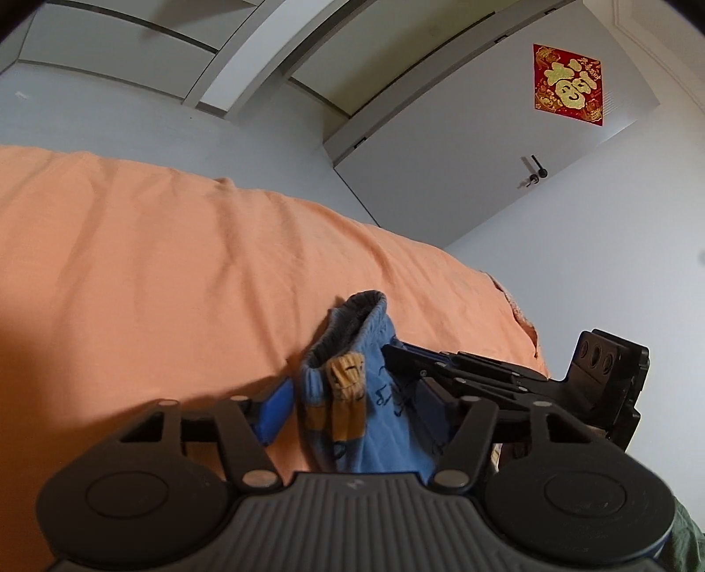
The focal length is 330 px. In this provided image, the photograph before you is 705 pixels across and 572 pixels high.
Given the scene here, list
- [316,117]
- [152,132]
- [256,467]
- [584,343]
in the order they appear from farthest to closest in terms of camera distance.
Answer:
[316,117] → [152,132] → [584,343] → [256,467]

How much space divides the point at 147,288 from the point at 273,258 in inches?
3.32

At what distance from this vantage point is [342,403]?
12.5cm

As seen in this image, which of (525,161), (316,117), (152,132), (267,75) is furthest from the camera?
(316,117)

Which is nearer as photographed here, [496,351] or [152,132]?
[496,351]

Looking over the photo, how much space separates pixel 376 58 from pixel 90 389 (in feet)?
11.272

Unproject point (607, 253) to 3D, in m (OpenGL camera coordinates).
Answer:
(1.400, 0.297, -1.440)

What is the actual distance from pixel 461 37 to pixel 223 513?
2.362 meters

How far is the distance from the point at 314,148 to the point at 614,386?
6.924 ft

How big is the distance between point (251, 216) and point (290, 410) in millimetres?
126

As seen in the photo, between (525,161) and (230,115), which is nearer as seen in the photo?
(230,115)

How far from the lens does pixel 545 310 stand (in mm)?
1657

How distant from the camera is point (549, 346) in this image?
5.370ft

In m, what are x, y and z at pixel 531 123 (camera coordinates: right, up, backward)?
(0.979, 1.036, -1.461)

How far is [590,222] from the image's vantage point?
149.1 cm

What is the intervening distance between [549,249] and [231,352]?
192.8 cm

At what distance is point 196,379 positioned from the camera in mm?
121

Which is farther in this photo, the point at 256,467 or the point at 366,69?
the point at 366,69

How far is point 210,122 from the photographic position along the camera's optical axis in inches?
47.01

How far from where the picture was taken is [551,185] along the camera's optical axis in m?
1.608

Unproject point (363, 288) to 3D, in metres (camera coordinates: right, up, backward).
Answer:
(0.004, 0.013, -0.250)

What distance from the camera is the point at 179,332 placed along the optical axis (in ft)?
0.410

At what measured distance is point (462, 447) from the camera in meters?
0.070
